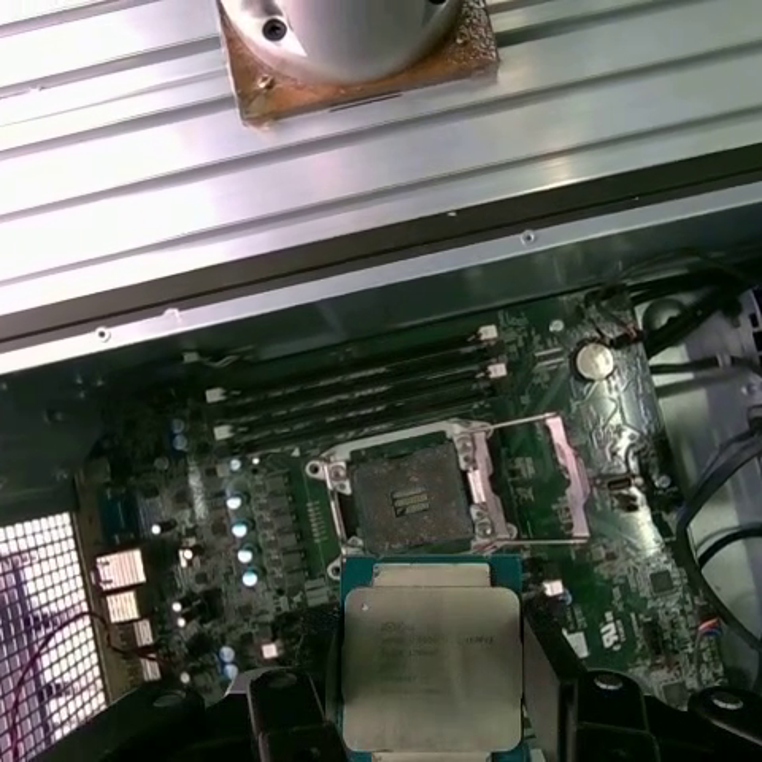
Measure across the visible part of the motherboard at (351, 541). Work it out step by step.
Actual span ≈ 30.5 cm
Edge pixels: (94, 580), (678, 492)
Apparent span = √((678 − 94)² + (580 − 492)²) = 591 px
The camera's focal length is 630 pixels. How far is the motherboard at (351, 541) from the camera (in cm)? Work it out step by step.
Distance = focal length × actual span / apparent span = 630 × 30.5 / 591 = 32.5 cm
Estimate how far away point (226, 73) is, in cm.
38.2
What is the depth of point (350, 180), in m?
0.375
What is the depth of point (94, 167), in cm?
37.9
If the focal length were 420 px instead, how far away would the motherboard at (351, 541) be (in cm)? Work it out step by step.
Distance = focal length × actual span / apparent span = 420 × 30.5 / 591 = 21.7 cm
